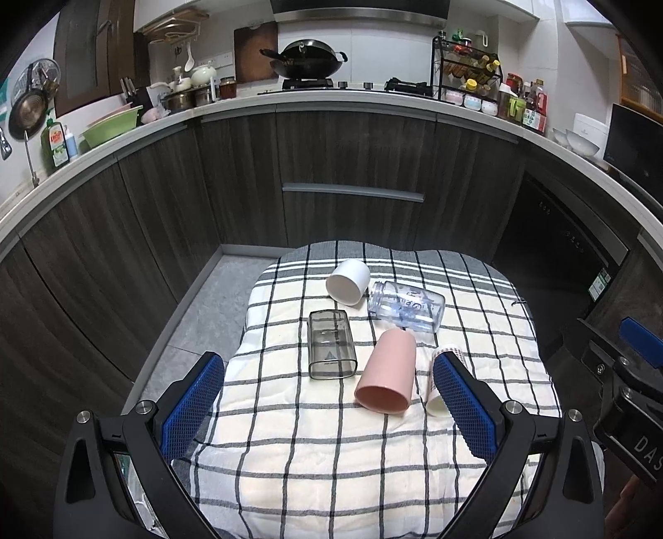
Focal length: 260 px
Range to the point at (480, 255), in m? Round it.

Approximately 1.06m

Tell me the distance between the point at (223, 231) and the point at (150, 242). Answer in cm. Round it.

Approximately 50cm

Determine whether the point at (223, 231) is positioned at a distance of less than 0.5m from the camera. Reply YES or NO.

NO

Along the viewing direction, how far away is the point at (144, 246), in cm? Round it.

Approximately 71cm

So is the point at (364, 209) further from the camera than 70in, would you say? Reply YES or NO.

NO

